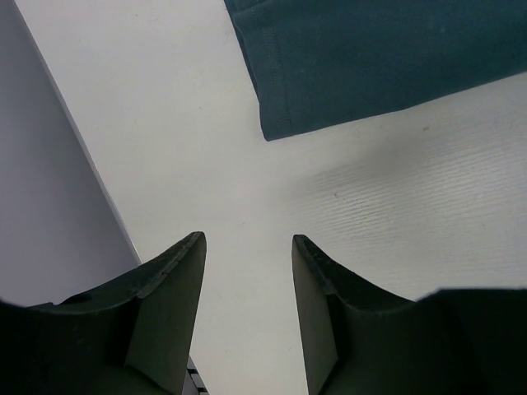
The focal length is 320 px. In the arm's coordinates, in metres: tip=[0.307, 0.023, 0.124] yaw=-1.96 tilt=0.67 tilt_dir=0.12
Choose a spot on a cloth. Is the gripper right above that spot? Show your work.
Cloth: pixel (330, 62)
Spot straight below the gripper: (304, 184)
Offset right in the picture ≈ 0.015 m
Offset up in the picture ≈ 0.086 m
Picture right, in the arm's axes = (cos(yaw), sin(yaw)) = (cos(-1.96), sin(-1.96)) = (-0.379, -0.925)
Picture up, in the arm's axes = (-sin(yaw), cos(yaw)) = (0.925, -0.379)
Move = offset right · picture right + offset up · picture up = 0.015 · (-0.379, -0.925) + 0.086 · (0.925, -0.379) = (0.074, -0.046) m
New position = tip + move = (0.307, 0.023) + (0.074, -0.046) = (0.381, -0.023) m
Length of the move = √(0.074² + (-0.046)²) = 0.087 m
Lined up (within 0.02 m)? 0.087 ≥ 0.02, so no
